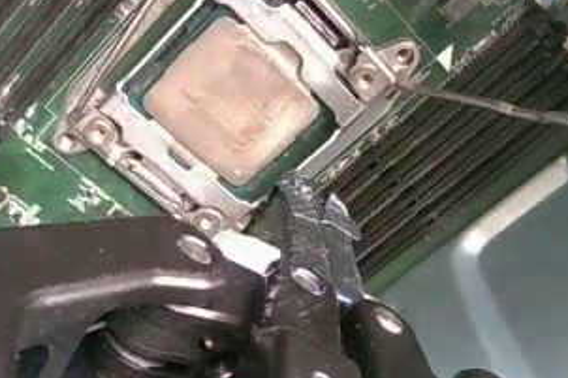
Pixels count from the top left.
> In an unaltered print of this photo, which half, right or left, should you tell a friend to check for the thin metal locking lever?
Options: right | left
right
> Which side of the cpu, right or left as the camera sees it, would you poke so that it slides farther from the thin metal locking lever?
Options: left | right
right
